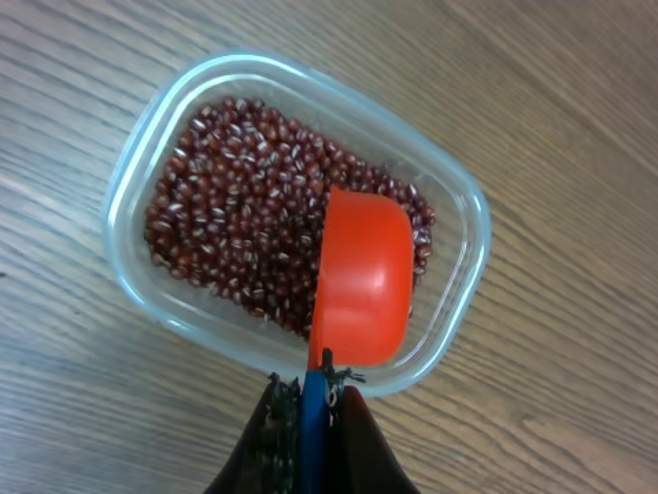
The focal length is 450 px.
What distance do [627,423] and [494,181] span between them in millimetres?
225

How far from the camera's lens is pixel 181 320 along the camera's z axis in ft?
0.561

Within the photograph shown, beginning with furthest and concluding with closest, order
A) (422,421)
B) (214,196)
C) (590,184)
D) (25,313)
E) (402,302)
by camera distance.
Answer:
1. (590,184)
2. (422,421)
3. (25,313)
4. (214,196)
5. (402,302)

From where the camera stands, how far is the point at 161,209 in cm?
19.1

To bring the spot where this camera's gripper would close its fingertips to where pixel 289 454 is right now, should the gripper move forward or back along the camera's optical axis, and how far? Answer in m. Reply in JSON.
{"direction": "back", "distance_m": 0.030}

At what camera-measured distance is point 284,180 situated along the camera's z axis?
20.7cm

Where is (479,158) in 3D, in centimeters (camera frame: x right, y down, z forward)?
(9.6, -5.6, 28.4)

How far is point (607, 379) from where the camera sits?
33.4cm

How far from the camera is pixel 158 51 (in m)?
0.225

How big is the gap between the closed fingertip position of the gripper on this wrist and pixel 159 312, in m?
0.098

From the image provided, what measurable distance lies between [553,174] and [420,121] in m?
0.106

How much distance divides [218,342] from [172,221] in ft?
0.188

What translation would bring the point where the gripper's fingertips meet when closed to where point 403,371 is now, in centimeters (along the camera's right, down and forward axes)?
(3.4, 2.2, 10.7)

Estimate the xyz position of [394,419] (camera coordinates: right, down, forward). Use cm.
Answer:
(4.2, 11.0, 28.5)

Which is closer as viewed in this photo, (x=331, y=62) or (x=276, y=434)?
(x=276, y=434)

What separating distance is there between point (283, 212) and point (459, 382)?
0.175m

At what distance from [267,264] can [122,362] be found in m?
0.100

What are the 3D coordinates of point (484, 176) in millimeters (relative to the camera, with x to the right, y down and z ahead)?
(100, -45, 287)

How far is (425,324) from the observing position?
21.3cm

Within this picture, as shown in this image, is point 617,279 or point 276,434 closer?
point 276,434

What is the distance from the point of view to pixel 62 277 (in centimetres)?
22.3

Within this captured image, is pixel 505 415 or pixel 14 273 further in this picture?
pixel 505 415

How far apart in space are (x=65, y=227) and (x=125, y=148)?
1.94 inches

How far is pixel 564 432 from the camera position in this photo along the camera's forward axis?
327 mm

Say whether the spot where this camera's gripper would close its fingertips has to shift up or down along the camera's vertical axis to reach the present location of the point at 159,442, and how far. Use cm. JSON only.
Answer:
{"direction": "down", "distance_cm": 7.4}

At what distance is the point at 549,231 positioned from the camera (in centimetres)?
30.5

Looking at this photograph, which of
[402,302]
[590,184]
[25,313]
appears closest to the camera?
[402,302]
